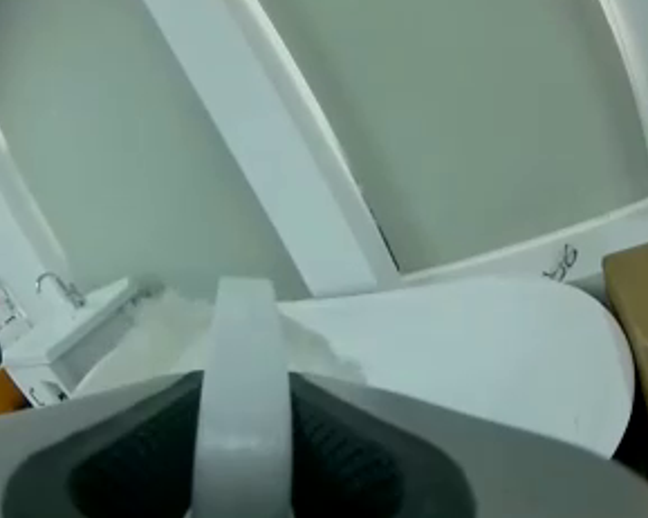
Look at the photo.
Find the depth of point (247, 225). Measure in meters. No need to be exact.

Around 1.13 meters.

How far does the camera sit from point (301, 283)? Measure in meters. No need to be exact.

I'd estimate 1.19 meters.

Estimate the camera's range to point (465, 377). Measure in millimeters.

That's 742 millimeters.

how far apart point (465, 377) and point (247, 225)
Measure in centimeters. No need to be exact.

The distance is about 78 centimeters.

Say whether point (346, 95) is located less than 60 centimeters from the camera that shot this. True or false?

False

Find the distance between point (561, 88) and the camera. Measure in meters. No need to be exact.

0.69 meters.

